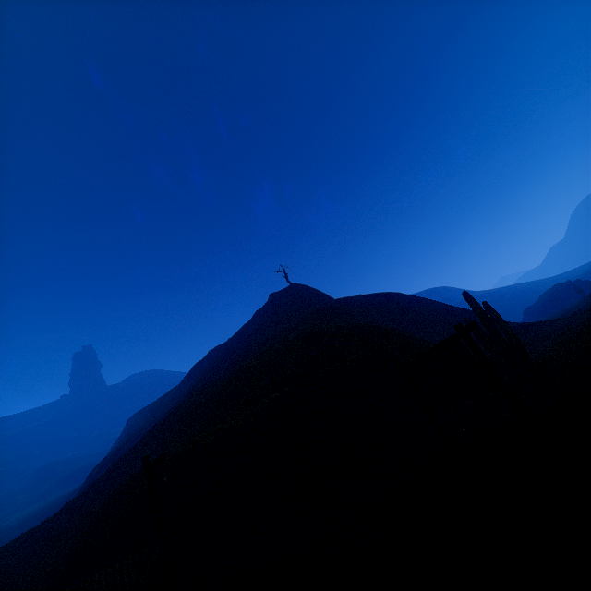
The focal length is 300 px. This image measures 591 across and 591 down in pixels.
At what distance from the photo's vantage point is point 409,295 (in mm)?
34750

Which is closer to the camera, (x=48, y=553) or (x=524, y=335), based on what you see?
(x=48, y=553)

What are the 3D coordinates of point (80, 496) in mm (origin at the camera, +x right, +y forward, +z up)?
(-17052, 23469, -15951)

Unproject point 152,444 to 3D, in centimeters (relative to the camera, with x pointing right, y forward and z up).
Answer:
(-1108, 2295, -1158)

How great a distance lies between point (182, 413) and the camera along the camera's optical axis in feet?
68.9

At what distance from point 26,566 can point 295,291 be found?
108 feet

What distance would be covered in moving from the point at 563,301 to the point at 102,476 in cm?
8754

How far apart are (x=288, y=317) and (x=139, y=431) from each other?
98.9 feet

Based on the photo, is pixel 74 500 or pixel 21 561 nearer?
pixel 21 561

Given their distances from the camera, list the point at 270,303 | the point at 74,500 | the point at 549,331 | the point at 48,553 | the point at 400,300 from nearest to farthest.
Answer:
the point at 48,553, the point at 549,331, the point at 74,500, the point at 400,300, the point at 270,303

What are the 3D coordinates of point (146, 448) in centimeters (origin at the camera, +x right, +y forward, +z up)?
(-1179, 2336, -1208)

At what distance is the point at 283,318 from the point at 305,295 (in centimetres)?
534

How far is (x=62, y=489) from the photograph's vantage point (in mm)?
73812

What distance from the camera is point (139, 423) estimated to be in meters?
59.0

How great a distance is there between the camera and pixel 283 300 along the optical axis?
4156 centimetres

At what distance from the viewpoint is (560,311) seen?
54.0m

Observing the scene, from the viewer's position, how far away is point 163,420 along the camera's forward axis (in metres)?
24.6

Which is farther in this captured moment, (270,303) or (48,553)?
(270,303)

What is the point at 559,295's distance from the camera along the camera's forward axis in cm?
6675

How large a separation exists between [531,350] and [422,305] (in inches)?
638

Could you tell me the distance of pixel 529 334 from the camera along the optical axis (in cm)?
2358

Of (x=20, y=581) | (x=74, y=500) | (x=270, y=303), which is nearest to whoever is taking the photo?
(x=20, y=581)

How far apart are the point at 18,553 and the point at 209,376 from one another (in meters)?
19.4
